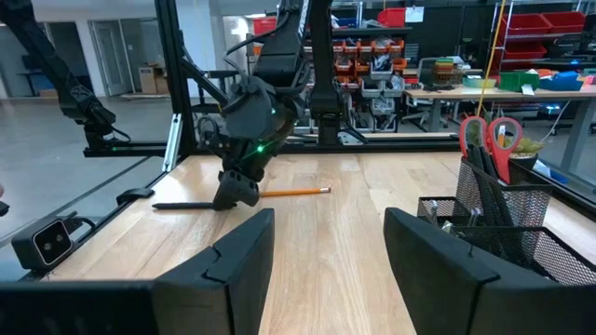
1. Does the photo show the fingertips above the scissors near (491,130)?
no
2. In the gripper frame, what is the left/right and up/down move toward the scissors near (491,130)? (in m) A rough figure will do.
0.25 m to the right, 0.04 m down
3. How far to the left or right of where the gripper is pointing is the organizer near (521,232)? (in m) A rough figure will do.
0.23 m to the right
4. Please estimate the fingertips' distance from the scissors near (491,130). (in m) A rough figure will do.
~0.39 m
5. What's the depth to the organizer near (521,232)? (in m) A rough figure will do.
~0.33 m
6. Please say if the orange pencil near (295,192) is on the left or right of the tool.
left
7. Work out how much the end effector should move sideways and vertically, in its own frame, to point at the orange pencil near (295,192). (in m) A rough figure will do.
0.02 m to the left, 0.18 m down
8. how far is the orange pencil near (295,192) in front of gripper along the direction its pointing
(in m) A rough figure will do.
~0.40 m
